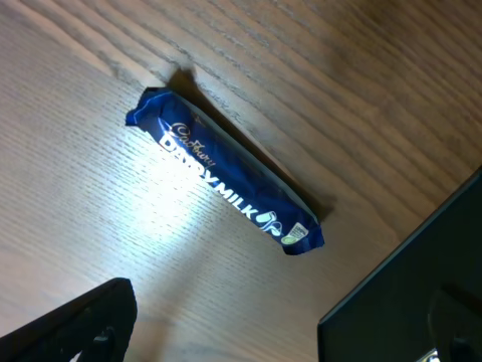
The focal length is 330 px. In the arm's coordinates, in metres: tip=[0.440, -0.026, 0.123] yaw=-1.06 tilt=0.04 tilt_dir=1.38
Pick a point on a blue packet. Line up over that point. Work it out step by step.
Blue packet: pixel (207, 151)
Going straight down, the gripper lands at: (285, 150)
Error right in the image ~ -0.046 m
Error up in the image ~ 0.006 m
Image right, in the arm's axes = (cos(yaw), sin(yaw)) = (cos(-1.06), sin(-1.06)) = (0.489, -0.872)
Image up, in the arm's axes = (-sin(yaw), cos(yaw)) = (0.872, 0.489)
Move = error right * image right + error up * image up = -0.046 * (0.489, -0.872) + 0.006 * (0.872, 0.489) = (-0.017, 0.043) m
Target = tip + move = (0.440, -0.026) + (-0.017, 0.043) = (0.423, 0.017) m
Length of the move = sqrt((-0.017)**2 + 0.043**2) = 0.046 m
Lined up before moving (within 0.02 m)? 0.046 >= 0.02, so no
